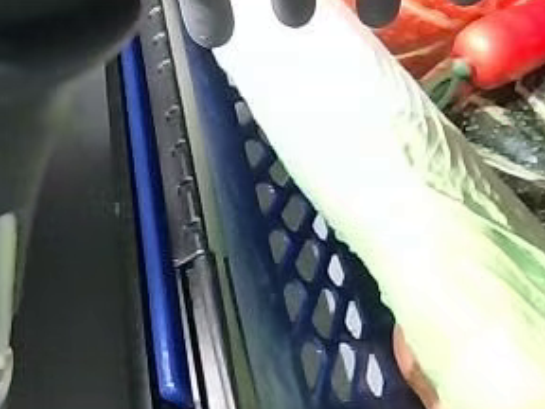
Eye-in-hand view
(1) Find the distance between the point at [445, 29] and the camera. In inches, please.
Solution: 14.5 in from the camera.
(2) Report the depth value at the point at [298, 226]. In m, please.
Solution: Somewhere near 0.295 m.
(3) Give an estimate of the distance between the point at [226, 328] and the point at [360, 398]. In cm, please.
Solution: Around 7.5 cm, point to point.
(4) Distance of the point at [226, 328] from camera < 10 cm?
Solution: no
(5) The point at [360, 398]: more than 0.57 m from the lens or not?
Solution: no
